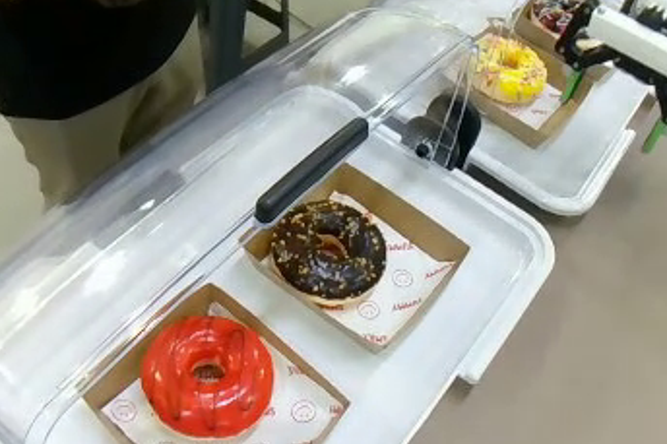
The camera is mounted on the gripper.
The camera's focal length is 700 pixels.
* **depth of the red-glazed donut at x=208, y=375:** 495 mm
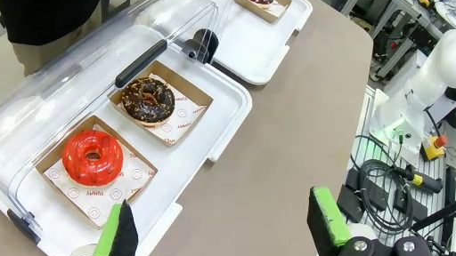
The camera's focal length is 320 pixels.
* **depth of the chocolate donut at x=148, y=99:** 591 mm
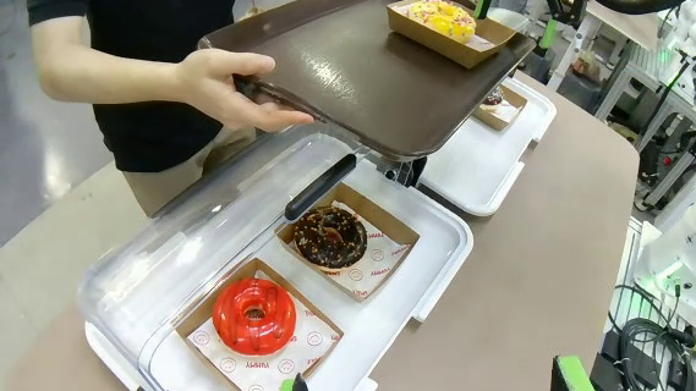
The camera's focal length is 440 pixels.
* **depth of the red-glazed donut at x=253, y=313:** 496 mm
